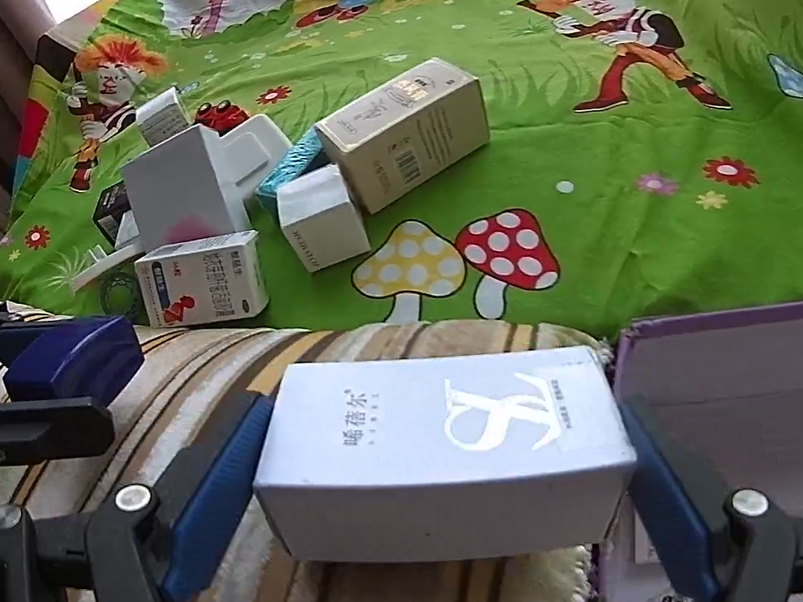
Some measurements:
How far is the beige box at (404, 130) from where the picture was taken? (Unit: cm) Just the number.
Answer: 28.6
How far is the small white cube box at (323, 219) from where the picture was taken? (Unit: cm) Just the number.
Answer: 26.4
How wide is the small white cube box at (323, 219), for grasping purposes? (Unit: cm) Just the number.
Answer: 4.2
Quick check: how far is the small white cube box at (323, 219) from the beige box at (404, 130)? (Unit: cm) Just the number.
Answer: 7.1
